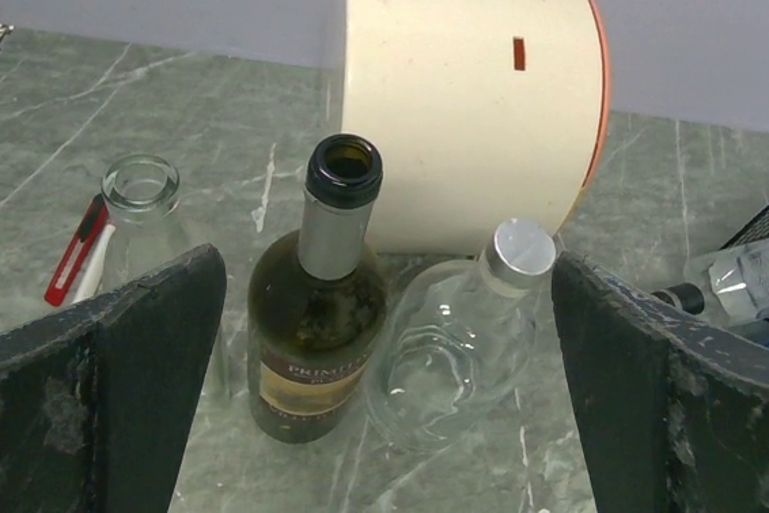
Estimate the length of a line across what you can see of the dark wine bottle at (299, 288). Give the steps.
Real span: about 6.9 cm
Endpoints: (249, 288), (387, 288)
Span in the image = 387 - 249 = 138 px
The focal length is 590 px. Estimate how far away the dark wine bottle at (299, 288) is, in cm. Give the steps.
Distance = focal length * real span / span in the image = 590 * 6.9 / 138 = 29.5 cm
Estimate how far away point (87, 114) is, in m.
0.561
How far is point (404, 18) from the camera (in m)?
0.356
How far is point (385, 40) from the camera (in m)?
0.349
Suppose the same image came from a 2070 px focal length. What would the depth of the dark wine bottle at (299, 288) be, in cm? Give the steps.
Distance = focal length * real span / span in the image = 2070 * 6.9 / 138 = 103.5 cm
